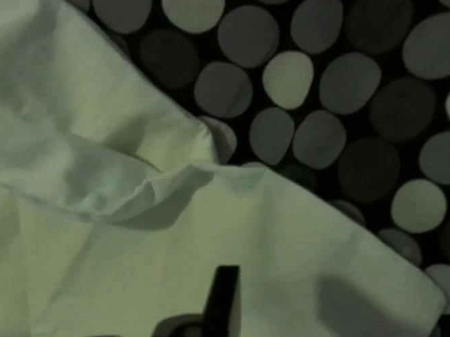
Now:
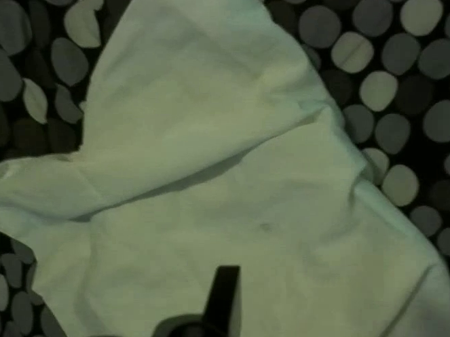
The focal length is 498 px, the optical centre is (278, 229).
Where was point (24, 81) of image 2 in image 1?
out of view
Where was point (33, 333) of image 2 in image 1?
out of view
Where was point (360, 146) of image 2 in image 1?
hidden
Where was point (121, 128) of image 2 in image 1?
out of view
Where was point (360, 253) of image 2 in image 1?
out of view
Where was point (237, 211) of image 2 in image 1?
out of view
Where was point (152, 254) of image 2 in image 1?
out of view
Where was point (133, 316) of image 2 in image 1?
out of view
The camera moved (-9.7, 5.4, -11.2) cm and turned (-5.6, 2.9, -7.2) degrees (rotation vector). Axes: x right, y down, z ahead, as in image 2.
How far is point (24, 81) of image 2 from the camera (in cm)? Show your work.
Match in image 1: out of view, so can't triangulate
Estimated depth ≈ 49.1 cm
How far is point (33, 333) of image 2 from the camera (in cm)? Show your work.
Match in image 1: out of view, so can't triangulate
Estimated depth ≈ 52.6 cm
